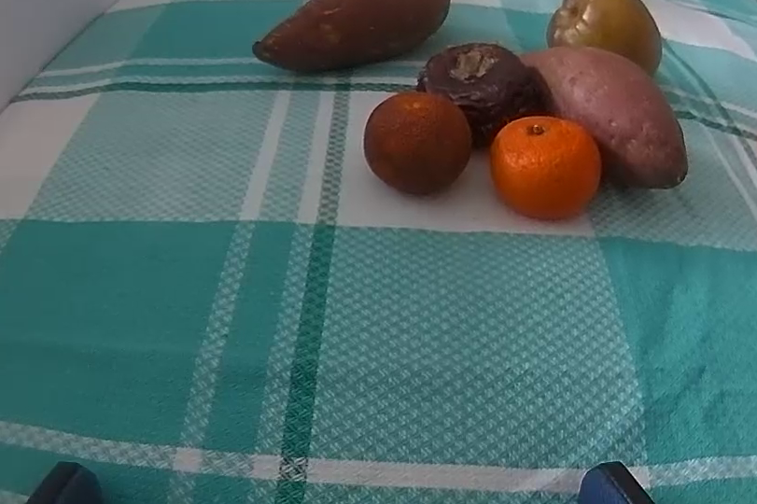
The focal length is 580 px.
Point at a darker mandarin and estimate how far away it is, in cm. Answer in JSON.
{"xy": [417, 142], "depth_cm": 15.6}
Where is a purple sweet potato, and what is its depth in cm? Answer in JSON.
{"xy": [616, 114], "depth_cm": 15.2}
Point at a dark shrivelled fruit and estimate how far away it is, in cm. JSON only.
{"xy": [471, 78], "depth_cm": 17.7}
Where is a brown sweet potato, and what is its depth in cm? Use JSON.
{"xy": [355, 18], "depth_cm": 20.3}
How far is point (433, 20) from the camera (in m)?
0.217
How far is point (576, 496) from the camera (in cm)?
10.8
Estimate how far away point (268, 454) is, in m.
0.117
